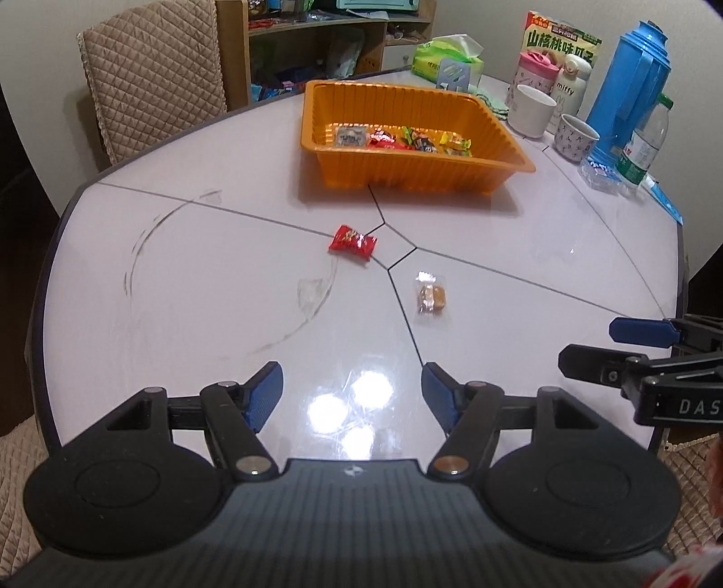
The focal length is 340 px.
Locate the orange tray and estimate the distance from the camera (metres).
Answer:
[506, 140], 0.386 metres

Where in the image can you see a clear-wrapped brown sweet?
(432, 296)

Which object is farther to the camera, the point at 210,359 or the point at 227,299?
the point at 227,299

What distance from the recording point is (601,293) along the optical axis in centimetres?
33.2

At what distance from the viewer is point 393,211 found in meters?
0.370

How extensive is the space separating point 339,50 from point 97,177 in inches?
46.28

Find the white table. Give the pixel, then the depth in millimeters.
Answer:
(181, 281), 293 millimeters

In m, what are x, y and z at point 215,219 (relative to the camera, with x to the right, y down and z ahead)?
(-0.150, -0.073, 0.343)

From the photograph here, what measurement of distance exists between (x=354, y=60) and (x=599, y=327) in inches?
52.38

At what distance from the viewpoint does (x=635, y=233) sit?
0.419 meters

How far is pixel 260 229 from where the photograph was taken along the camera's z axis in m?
0.338

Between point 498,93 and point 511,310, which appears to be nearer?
point 511,310

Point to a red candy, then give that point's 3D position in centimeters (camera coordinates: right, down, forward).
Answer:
(353, 241), at (0.0, -4.2, 31.4)

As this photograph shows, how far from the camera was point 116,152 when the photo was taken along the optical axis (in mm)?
798

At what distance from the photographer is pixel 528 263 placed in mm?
346

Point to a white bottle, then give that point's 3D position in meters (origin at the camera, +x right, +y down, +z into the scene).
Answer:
[570,84], at (0.439, -0.405, 0.482)

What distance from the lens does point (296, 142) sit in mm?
443

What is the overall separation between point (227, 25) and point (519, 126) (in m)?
0.855

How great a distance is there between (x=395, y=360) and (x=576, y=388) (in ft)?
0.598

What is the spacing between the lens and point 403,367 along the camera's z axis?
26.5 centimetres

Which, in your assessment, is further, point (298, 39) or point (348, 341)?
point (298, 39)

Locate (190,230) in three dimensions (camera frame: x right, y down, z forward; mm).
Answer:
(-175, -60, 331)
